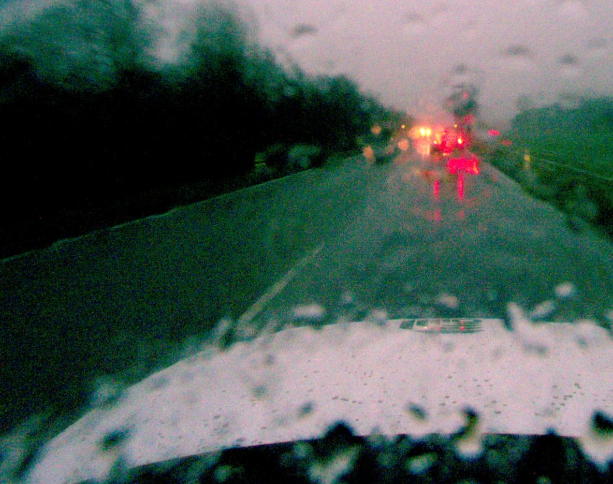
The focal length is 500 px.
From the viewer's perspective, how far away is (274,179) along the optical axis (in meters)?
17.8

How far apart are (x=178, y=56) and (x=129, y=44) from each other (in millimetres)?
6407

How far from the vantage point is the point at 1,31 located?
12.5 meters

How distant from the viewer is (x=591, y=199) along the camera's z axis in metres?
9.33

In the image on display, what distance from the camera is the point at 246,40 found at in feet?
75.4

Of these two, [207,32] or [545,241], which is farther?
[207,32]

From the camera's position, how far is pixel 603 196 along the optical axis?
9038 mm

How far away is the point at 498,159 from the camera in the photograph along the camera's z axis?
16.3m

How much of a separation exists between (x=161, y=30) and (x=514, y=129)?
17.4 metres

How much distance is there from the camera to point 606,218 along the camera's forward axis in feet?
24.1

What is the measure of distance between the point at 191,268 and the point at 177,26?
58.7 feet

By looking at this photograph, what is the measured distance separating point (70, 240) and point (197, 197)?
183 inches

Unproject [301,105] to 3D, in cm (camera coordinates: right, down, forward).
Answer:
(-39, -966, 3657)

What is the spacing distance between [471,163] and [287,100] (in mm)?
16634

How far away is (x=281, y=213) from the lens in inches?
403

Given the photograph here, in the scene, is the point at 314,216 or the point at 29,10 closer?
the point at 314,216

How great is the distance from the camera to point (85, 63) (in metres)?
18.2

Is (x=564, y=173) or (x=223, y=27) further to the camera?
(x=223, y=27)

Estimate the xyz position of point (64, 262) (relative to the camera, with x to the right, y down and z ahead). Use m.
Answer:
(-2.86, 0.15, 7.38)

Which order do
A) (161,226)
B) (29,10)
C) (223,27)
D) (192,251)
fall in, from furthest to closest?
(223,27)
(29,10)
(161,226)
(192,251)

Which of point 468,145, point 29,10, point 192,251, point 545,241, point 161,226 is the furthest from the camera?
point 468,145

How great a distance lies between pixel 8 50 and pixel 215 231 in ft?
28.2

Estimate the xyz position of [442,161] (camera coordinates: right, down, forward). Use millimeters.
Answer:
(5992, -3380, 21652)
